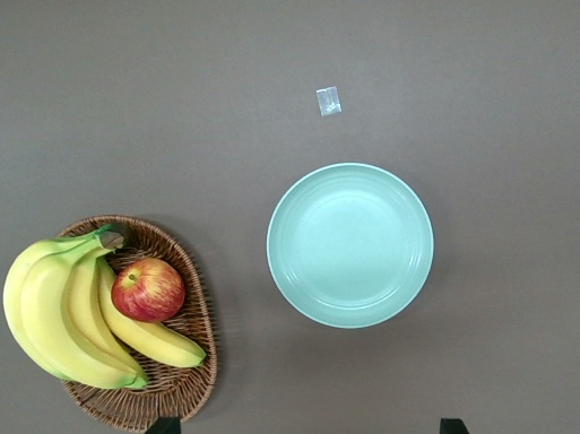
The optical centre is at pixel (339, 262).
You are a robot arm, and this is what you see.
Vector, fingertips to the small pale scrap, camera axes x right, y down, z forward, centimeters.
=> [-0.1, -24.9, 34.4]
